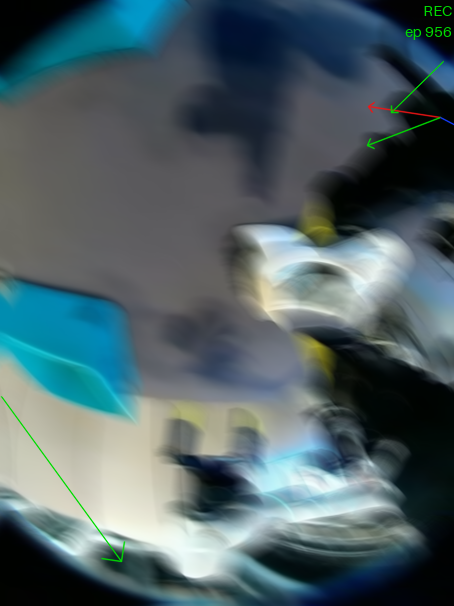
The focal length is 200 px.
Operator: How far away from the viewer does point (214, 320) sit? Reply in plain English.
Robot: It's 38 cm away.
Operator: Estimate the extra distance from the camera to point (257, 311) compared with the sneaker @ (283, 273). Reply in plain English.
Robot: Looks like 17 cm.
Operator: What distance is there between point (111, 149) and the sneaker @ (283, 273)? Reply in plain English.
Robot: About 26 cm, straight-line.
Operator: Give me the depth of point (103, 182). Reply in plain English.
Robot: The depth is 19 cm.
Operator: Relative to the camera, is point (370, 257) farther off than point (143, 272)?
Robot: No
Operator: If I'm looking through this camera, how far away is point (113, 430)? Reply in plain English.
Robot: Depth: 107 cm.
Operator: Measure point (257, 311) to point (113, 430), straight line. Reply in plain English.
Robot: Approximately 161 cm.
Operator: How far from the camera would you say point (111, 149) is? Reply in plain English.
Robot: 16 cm, roughly.
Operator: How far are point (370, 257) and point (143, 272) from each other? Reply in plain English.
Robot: 32 cm or so.
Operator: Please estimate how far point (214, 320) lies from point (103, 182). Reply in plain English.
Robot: About 31 cm.
